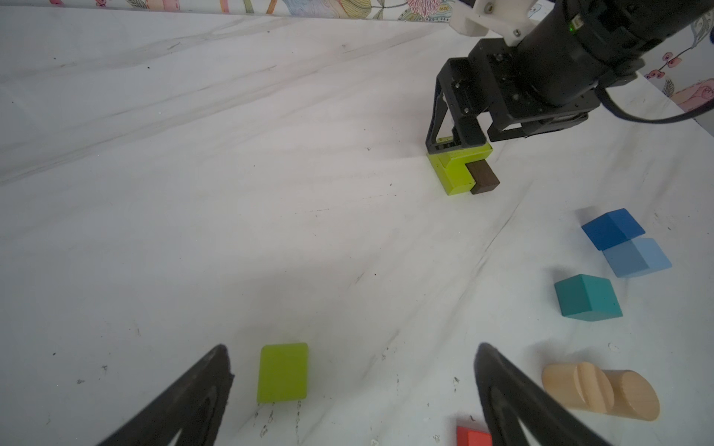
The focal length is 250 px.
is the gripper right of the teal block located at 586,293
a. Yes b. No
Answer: b
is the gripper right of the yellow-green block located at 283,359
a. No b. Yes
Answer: b
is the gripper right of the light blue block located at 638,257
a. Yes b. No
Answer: b
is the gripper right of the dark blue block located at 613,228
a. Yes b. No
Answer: b
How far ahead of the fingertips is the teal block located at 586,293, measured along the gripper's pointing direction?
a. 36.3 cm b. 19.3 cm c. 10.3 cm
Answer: c
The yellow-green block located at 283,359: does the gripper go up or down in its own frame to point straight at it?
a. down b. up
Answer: a
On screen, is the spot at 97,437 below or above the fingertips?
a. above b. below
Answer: b
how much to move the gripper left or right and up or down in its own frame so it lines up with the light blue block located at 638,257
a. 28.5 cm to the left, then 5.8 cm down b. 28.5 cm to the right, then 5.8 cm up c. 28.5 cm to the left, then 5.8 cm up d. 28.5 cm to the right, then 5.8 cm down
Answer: d
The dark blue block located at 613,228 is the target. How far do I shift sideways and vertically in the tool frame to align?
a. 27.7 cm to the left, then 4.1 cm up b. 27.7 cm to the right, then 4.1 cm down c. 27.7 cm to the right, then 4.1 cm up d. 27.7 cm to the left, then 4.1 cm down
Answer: b
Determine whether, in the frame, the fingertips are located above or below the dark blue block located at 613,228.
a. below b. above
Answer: a
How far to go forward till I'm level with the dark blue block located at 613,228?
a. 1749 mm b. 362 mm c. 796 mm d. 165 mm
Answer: d
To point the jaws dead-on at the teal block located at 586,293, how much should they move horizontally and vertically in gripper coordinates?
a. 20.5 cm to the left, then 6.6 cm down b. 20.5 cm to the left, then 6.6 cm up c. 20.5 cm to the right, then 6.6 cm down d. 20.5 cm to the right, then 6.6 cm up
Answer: c
